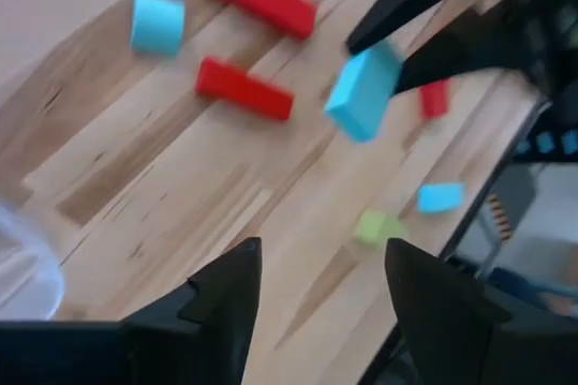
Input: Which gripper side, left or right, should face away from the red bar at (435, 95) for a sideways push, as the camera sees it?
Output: left
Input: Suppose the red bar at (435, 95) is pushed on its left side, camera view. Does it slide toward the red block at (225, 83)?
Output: no
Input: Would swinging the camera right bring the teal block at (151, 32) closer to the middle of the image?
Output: no
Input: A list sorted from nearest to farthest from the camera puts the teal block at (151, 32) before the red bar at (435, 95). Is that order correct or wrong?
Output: correct
